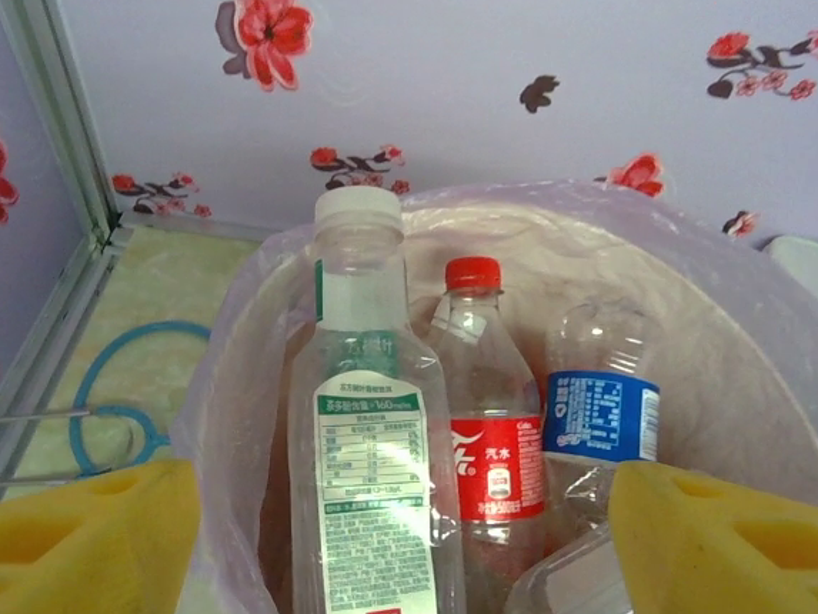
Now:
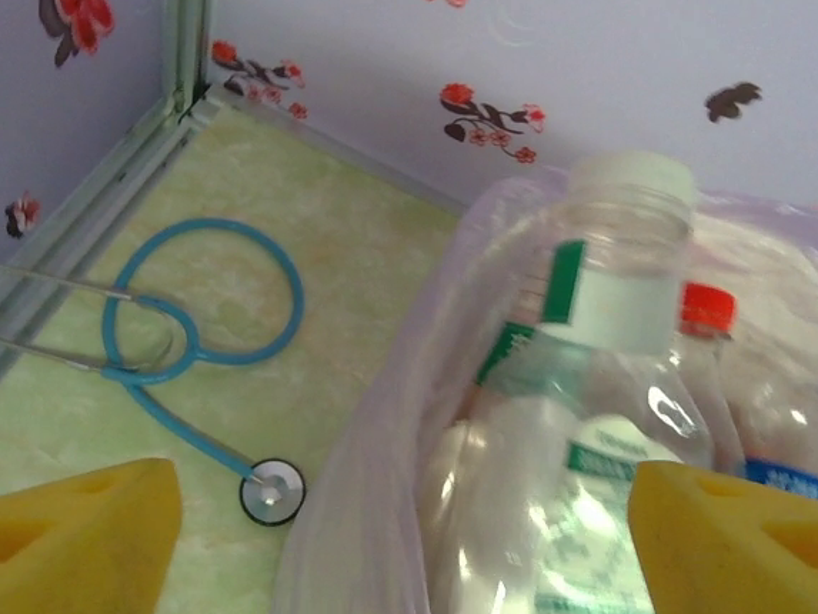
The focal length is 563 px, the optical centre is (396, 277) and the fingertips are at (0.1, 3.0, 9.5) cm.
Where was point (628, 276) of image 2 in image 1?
[354, 275]
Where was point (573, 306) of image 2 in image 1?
[322, 305]
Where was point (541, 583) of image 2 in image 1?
[327, 495]
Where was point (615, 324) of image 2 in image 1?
[350, 311]
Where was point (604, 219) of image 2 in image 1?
[332, 239]
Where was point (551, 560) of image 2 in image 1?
[330, 478]
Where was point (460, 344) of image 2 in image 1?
[254, 357]
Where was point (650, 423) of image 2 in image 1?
[390, 368]
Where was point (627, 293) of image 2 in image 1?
[355, 287]
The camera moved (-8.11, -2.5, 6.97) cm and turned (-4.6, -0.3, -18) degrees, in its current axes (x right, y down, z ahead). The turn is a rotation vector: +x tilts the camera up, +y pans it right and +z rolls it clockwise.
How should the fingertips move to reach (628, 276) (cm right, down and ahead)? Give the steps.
Match in image 1: (354, 275)
Lens distortion: small
Corrected for the turn = (354, 275) rotated by (4.6, 0.3, 18) degrees = (366, 218)
Parallax in x = 366 - 628 = -262 px
Pixels from centre = 366 - 396 = -30 px
Depth = (focal length × move right - pixels from centre × move ahead) / parallax = (563 × (-8.11) - (-30) × 6.97) / (-262) = (-4565.93 - (-209.1)) / (-262) = -4356.83 / (-262) = 16.6 cm
Right of the camera = (x - centre x) × depth / focal length = (628 - 396) × 16.6 / 563 = 6.8 cm
Down from the camera = (y - centre y) × depth / focal length = (276 - 277) × 16.6 / 563 = 0.0 cm
Offset = (right, down, depth) - fingertips = (6.8, 0.0, 16.6) - (0.1, 3.0, 9.5) = (6.7, -3.0, 7.1) cm
If I closed now, would that point be between the fingertips? no
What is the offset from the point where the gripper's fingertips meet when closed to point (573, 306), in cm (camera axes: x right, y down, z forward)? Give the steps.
Match in image 1: (322, 305)
Lens distortion: small
Corrected for the turn = (322, 305) rotated by (4.6, 0.3, 18) degrees = (327, 237)
Parallax in x = 327 - 573 = -246 px
Pixels from centre = 327 - 396 = -69 px
Depth = (focal length × move right - pixels from centre × move ahead) / parallax = (563 × (-8.11) - (-69) × 6.97) / (-246) = (-4565.93 - (-480.93)) / (-246) = -4085 / (-246) = 16.6 cm
Right of the camera = (x - centre x) × depth / focal length = (573 - 396) × 16.6 / 563 = 5.2 cm
Down from the camera = (y - centre y) × depth / focal length = (306 - 277) × 16.6 / 563 = 0.9 cm
Offset = (right, down, depth) - fingertips = (5.2, 0.9, 16.6) - (0.1, 3.0, 9.5) = (5.1, -2.1, 7.1) cm
If I closed now, would that point be between the fingertips? no
